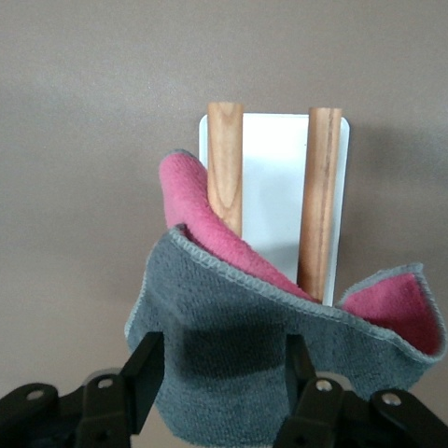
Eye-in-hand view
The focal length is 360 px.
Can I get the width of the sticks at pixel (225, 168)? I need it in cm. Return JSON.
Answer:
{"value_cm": 1.4}
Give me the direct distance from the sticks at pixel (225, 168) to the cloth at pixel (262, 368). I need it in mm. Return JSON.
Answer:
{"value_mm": 87}
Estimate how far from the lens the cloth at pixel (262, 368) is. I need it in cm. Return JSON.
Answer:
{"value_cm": 15.7}
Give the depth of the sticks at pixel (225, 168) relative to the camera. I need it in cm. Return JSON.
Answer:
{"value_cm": 14.4}
